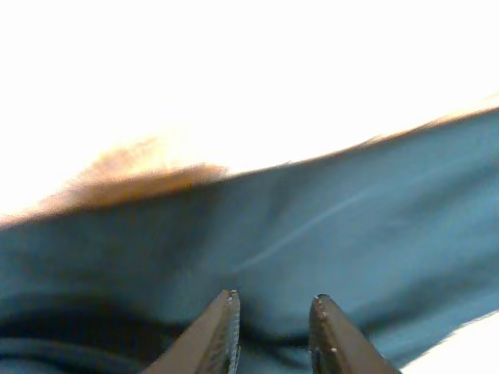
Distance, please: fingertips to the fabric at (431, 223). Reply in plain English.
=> 15.3 centimeters, roughly.
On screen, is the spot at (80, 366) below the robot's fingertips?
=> Yes.
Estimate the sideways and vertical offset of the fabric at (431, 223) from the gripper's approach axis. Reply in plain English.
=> You'd move 9.8 centimeters right and 4.2 centimeters down.
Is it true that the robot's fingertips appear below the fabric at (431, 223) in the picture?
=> Yes.
